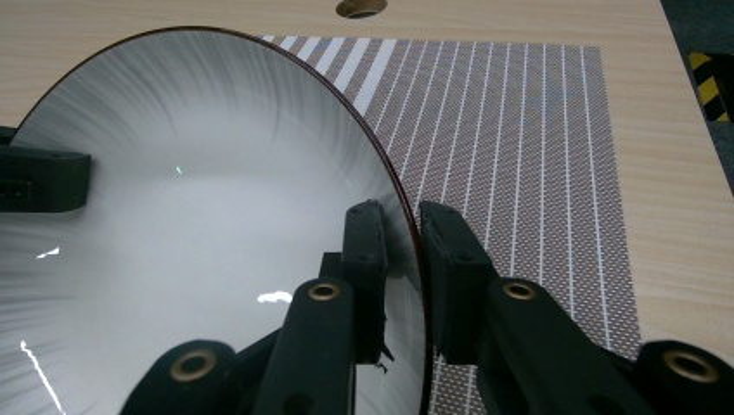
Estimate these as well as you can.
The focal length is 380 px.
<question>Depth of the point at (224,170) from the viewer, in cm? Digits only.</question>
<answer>14.2</answer>
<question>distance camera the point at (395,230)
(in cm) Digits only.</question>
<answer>9.6</answer>
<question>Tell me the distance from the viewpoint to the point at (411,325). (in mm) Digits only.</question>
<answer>89</answer>
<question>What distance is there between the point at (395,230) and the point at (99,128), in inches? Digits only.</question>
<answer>4.7</answer>
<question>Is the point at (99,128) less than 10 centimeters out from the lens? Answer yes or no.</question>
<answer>no</answer>
